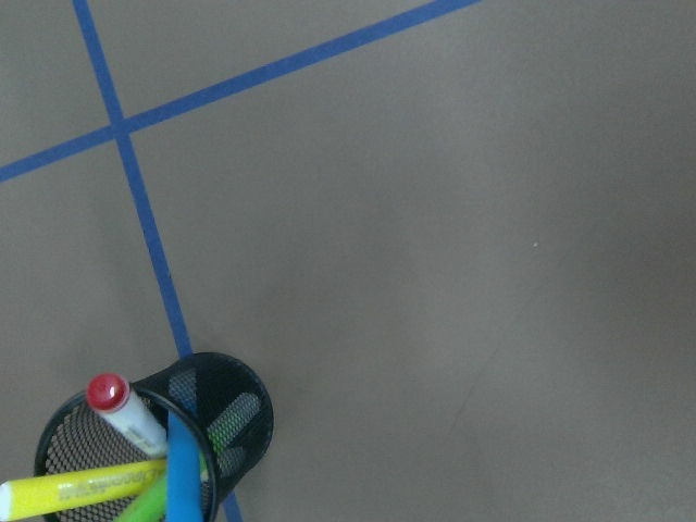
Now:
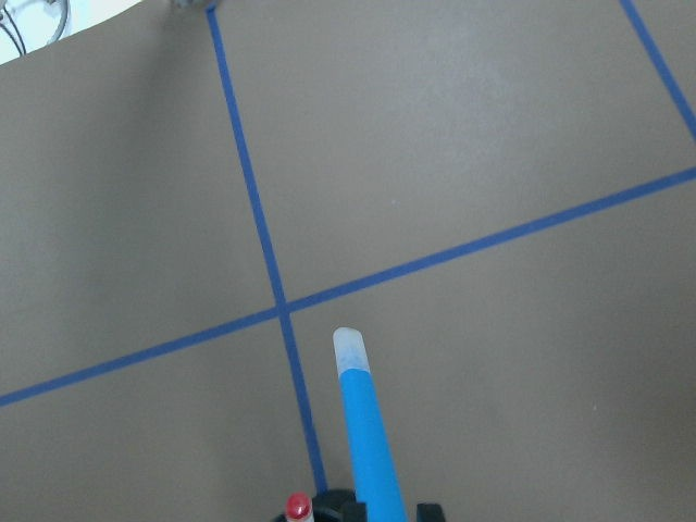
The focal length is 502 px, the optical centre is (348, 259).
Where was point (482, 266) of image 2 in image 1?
[393, 53]
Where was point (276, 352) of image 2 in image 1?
[116, 188]
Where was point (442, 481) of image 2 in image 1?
[332, 342]
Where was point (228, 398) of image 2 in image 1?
[60, 250]
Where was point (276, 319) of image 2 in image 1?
[113, 142]
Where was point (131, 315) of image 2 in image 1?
out of view
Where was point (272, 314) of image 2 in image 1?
[106, 136]
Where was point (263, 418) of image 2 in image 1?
[106, 273]
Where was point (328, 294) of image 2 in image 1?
[181, 103]
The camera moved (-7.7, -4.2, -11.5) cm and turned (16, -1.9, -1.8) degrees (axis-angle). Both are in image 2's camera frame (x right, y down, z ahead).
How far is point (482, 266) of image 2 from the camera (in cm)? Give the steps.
Match in image 1: (393, 53)
Lens distortion: small
With the camera's turn undone = (393, 53) rotated by (-16, 1.9, 1.8) degrees = (410, 205)
Shift in x = 410 - 482 = -72 px
Pixels from centre = 410 - 348 = 62 px
Depth = (focal length * move right - pixels from centre * move ahead) / shift = (502 * (-7.7) - 62 * (-11.5)) / (-72) = (-3865.4 - (-713)) / (-72) = -3152.4 / (-72) = 43.8 cm
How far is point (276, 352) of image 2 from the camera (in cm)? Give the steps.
Match in image 1: (116, 188)
Lens distortion: small
With the camera's turn undone = (116, 188) rotated by (-16, 1.9, 1.8) degrees = (137, 322)
Shift in x = 137 - 276 = -139 px
Pixels from centre = 137 - 348 = -211 px
Depth = (focal length * move right - pixels from centre * move ahead) / shift = (502 * (-7.7) - (-211) * (-11.5)) / (-139) = (-3865.4 - 2426.5) / (-139) = -6291.9 / (-139) = 45.3 cm
